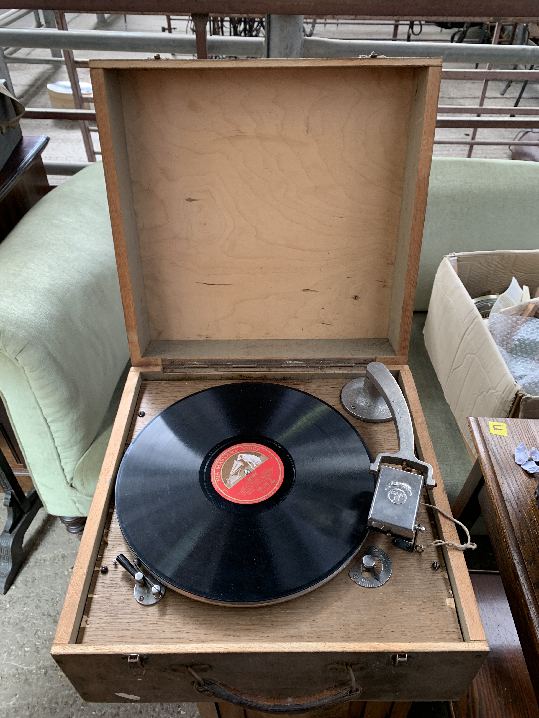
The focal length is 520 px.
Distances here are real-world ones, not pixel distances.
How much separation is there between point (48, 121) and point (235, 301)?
5502 millimetres

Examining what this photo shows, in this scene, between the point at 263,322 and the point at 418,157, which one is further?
the point at 263,322

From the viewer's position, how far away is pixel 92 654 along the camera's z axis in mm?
671

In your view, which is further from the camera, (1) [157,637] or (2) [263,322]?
(2) [263,322]

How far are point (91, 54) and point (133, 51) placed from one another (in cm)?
648

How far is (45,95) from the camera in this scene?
5906mm

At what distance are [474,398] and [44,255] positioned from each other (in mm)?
1237

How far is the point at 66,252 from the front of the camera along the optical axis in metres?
1.52

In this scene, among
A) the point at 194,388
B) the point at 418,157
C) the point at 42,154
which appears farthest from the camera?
the point at 42,154

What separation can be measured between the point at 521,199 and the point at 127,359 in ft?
4.85

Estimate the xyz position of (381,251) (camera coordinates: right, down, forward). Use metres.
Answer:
(0.24, -0.23, 1.09)

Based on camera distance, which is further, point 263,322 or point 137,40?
point 137,40

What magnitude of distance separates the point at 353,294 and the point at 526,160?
6.41ft

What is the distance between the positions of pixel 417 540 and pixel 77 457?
37.7 inches

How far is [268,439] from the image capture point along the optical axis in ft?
3.12

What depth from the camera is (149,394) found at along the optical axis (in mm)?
1086

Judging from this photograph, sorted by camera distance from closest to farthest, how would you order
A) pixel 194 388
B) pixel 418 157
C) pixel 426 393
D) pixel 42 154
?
pixel 418 157 → pixel 194 388 → pixel 426 393 → pixel 42 154

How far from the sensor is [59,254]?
1497 millimetres

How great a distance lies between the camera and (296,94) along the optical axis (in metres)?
0.95

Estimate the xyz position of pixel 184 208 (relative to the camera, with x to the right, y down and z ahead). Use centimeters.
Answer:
(-17, -30, 104)

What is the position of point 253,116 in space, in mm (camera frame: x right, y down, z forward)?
(-29, -455, 969)

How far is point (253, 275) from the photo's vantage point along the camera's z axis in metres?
1.12

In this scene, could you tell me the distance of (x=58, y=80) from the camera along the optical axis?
625cm
